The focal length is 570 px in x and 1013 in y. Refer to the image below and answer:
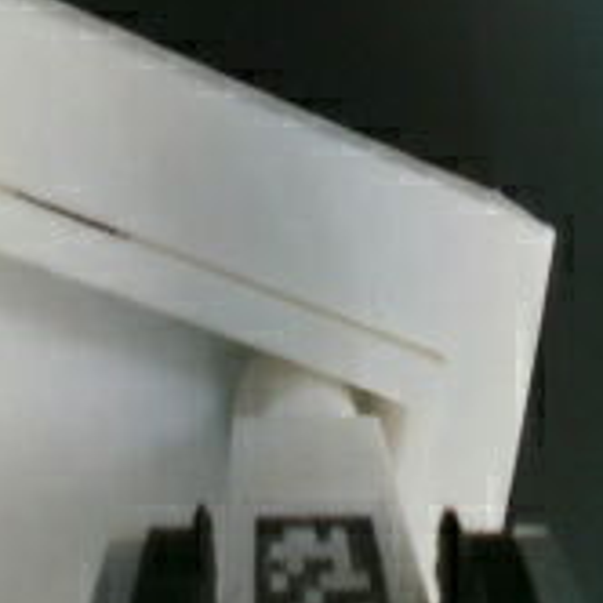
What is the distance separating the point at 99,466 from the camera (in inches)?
5.80

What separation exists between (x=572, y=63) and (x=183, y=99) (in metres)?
0.101

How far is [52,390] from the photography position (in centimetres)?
14.3

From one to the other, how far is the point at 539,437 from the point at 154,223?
0.370 feet

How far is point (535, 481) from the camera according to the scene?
166 mm

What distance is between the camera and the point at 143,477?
5.88 inches

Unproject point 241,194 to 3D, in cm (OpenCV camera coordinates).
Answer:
(-1.2, -1.2, 11.5)

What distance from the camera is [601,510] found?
170mm

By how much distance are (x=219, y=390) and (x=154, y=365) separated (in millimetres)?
17

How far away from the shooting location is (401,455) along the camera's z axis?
0.129 metres

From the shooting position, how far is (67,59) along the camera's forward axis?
0.352 feet

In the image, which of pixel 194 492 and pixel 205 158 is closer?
pixel 205 158

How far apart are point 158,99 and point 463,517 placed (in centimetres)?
8.5

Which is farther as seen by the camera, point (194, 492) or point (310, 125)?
point (194, 492)

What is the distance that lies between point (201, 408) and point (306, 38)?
0.195ft

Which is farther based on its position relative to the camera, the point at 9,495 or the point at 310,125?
the point at 9,495

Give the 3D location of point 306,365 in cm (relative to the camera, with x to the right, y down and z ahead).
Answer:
(0.1, 0.8, 12.4)

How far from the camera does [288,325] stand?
0.121m

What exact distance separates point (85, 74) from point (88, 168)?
0.010 meters

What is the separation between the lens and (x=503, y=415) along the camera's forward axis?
130 millimetres

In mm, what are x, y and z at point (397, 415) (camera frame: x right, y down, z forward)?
(21, 14, 127)
